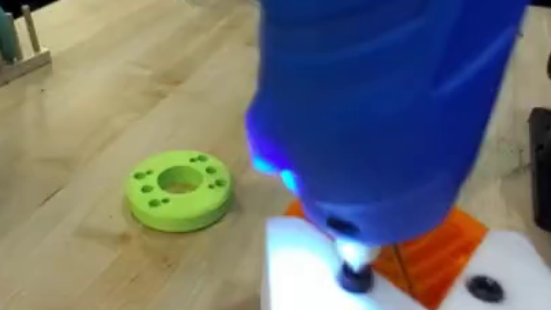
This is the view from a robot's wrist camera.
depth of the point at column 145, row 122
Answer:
Around 51.5 cm.
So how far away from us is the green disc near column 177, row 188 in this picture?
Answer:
Around 42.6 cm.
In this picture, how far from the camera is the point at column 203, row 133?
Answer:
Around 50.4 cm.
